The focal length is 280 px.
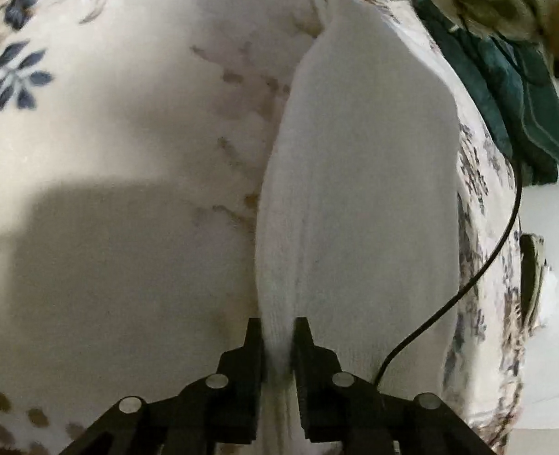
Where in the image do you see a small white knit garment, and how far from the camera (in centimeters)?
(357, 196), 17.8 centimeters

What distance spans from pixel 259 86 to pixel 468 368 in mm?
403

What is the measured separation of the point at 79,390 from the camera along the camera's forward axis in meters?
0.079

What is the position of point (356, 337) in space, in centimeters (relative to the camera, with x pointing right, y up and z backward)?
(4.8, -6.6, -16.1)

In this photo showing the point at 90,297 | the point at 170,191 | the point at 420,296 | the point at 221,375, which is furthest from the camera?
the point at 420,296

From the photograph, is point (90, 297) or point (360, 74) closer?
point (90, 297)

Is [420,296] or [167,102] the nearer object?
[167,102]

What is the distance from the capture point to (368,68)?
221 millimetres

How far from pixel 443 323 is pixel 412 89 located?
0.252 meters

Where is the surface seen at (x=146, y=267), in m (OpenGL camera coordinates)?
(-0.056, -0.016, -0.110)

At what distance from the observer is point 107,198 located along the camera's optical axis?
0.105 m

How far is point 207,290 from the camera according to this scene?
0.123 m

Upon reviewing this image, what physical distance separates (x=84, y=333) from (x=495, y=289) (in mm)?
585

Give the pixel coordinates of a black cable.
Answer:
[486,268]

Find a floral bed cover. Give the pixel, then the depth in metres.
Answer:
(86, 133), 0.103 metres

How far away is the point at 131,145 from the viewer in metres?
0.114

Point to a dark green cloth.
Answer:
(519, 91)

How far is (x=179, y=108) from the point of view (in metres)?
0.132

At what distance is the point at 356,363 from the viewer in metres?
0.160

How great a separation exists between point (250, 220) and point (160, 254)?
0.162 feet

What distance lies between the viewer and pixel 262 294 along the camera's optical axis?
13.1 centimetres
